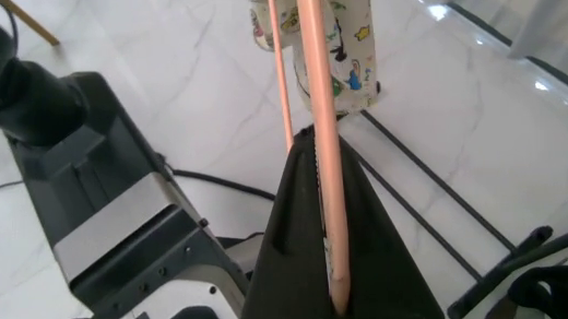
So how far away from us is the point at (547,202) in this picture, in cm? 109.1 cm
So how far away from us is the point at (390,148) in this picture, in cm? 122.3 cm
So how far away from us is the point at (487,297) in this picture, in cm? 97.2 cm
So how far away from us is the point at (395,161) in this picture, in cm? 119.9 cm
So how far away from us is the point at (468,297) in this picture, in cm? 96.9 cm
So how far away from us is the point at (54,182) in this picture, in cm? 43.5 cm
